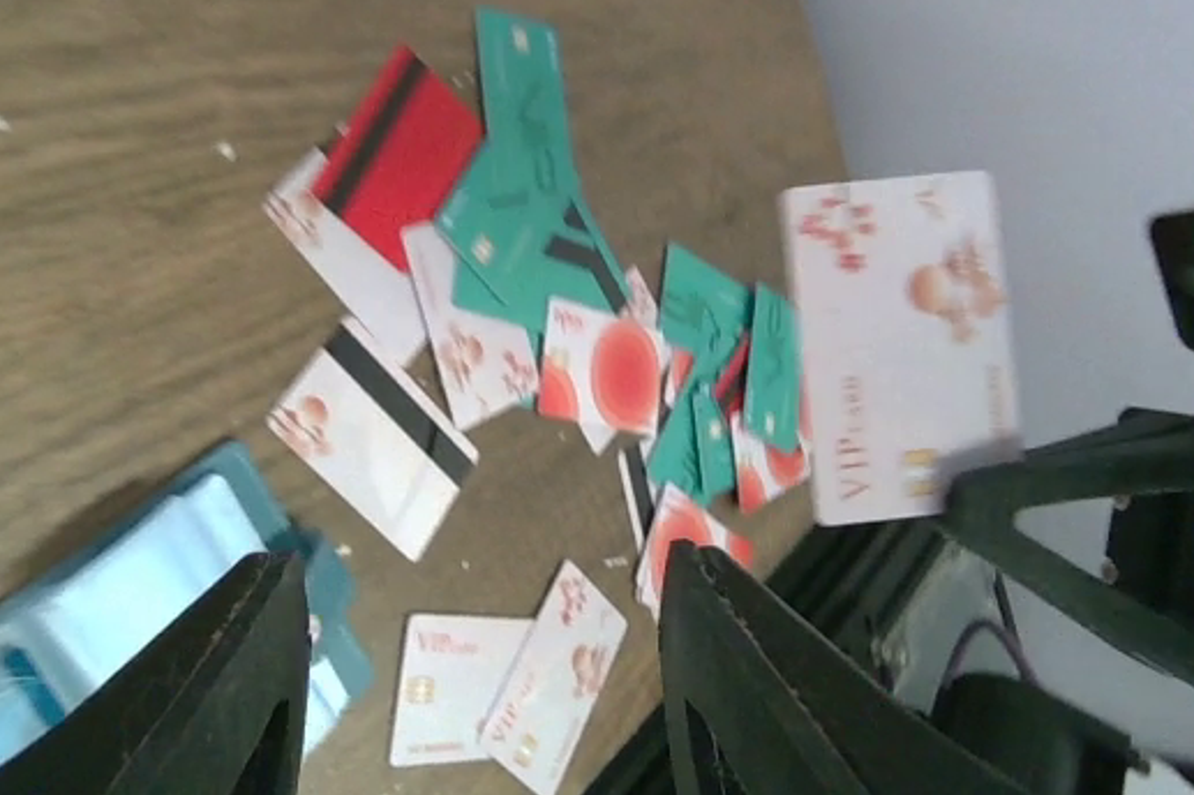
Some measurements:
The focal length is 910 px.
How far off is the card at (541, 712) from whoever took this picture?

~38.5 cm.

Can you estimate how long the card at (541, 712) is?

~8.4 cm.

